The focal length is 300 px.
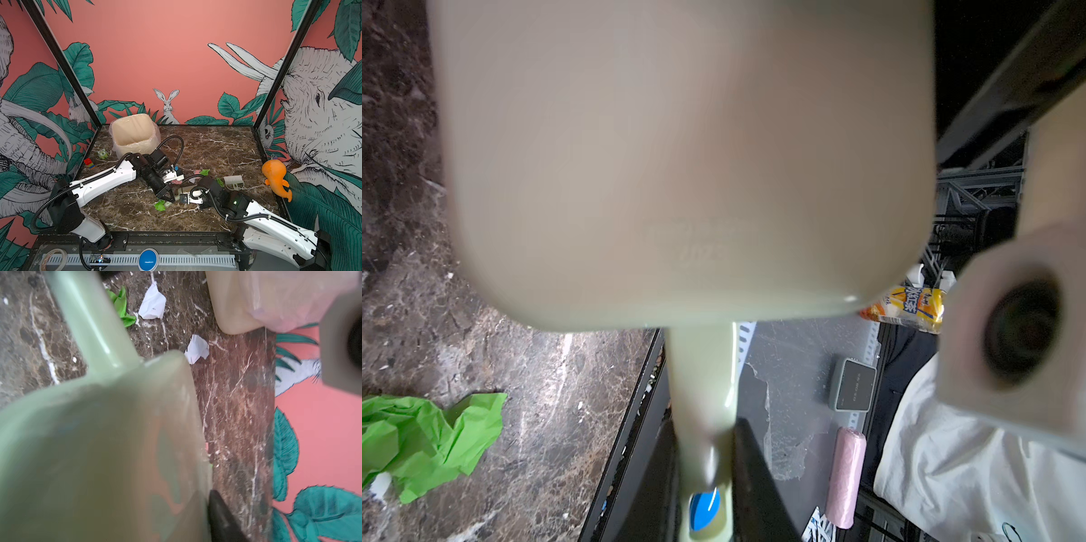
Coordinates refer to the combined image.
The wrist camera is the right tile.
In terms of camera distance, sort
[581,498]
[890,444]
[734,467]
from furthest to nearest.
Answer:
[890,444] → [581,498] → [734,467]

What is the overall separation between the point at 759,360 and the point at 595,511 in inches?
8.23

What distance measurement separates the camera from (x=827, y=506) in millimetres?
529

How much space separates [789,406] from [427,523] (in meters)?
0.37

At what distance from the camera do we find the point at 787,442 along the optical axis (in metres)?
0.43

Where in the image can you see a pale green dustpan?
[680,163]

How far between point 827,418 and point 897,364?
322mm

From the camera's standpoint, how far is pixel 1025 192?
2.67 inches

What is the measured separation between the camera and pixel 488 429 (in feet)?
0.59

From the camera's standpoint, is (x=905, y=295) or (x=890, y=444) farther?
(x=890, y=444)

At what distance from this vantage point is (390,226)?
0.492ft

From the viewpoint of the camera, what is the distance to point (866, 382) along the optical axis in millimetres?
573

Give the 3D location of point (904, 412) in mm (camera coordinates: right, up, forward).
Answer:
(415, -307, 742)

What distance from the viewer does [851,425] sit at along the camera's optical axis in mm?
573

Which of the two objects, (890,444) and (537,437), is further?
(890,444)

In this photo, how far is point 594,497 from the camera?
24.5 centimetres

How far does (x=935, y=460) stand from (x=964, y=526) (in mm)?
104

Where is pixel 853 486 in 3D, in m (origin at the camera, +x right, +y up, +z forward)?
(0.205, -0.322, 0.511)
